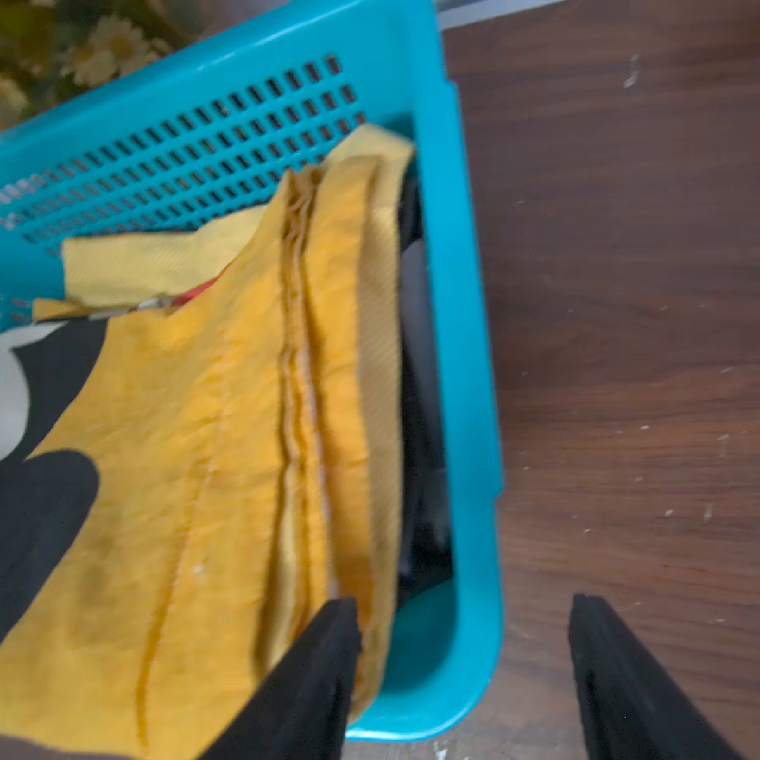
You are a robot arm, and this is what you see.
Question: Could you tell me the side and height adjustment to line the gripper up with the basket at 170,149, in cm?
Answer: Left: 14.0 centimeters, then up: 9.0 centimeters.

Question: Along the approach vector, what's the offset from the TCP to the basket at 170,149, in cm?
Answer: 18.5 centimeters.

